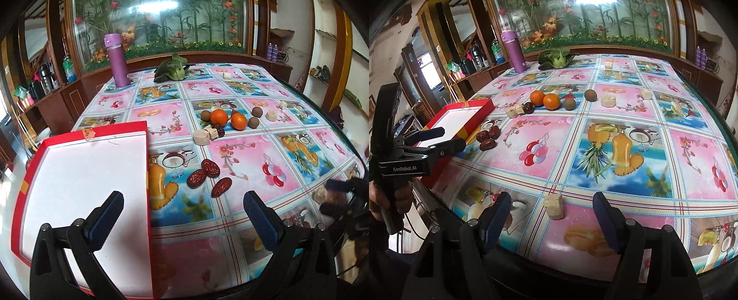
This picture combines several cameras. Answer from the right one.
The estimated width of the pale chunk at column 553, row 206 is 0.7 inches.
